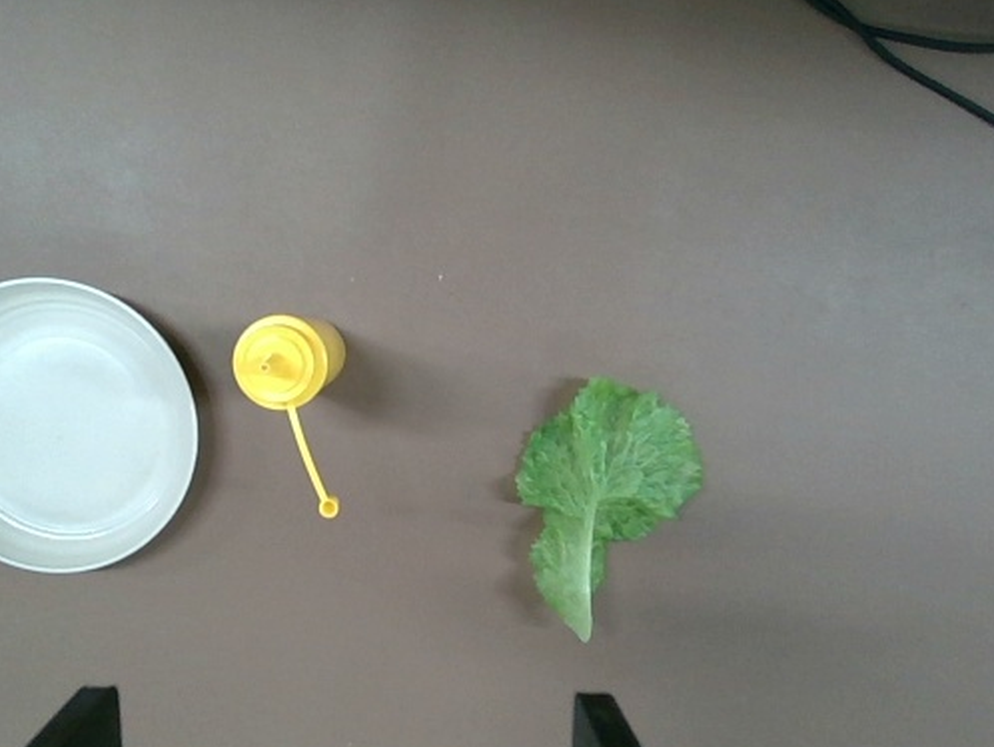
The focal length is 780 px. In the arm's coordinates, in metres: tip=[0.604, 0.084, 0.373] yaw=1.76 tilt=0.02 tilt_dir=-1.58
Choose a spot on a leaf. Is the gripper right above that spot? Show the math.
Leaf: at (609, 470)
Spot straight below the gripper: (392, 453)
Gap right in the image: about 0.146 m
Gap up in the image: about -0.011 m
Image right, in the arm's axes = (cos(yaw), sin(yaw)) = (cos(1.76), sin(1.76)) = (-0.188, 0.982)
Image up, in the arm's axes = (-sin(yaw), cos(yaw)) = (-0.982, -0.188)
Move = gap right * image right + gap up * image up = 0.146 * (-0.188, 0.982) + (-0.011) * (-0.982, -0.188) = (-0.017, 0.145) m
Target = tip + move = (0.604, 0.084) + (-0.017, 0.145) = (0.587, 0.229) m
Length of the move = sqrt((-0.017)^2 + 0.145^2) = 0.146 m
Lined up (within 0.02 m)? 0.146 >= 0.02, so no
